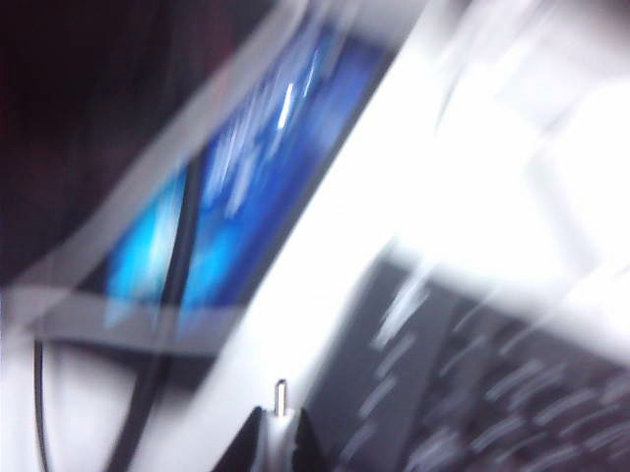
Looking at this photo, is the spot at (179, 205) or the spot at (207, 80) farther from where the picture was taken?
spot at (207, 80)
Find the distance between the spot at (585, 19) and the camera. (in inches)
11.1
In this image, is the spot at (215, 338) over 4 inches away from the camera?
Yes.
